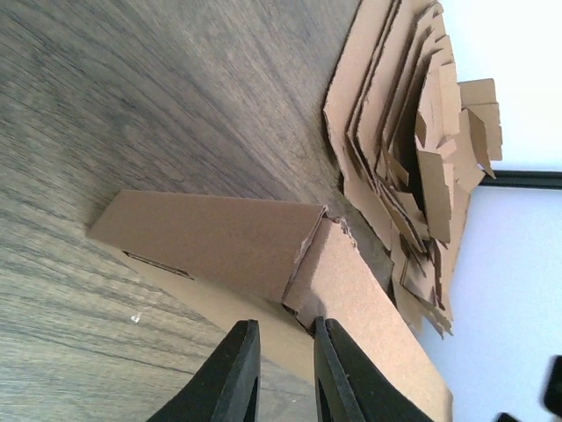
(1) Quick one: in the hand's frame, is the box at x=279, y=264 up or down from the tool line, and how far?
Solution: The gripper should go 2.1 centimeters up.
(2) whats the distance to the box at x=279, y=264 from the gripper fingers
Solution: About 2.2 centimeters from the box at x=279, y=264.
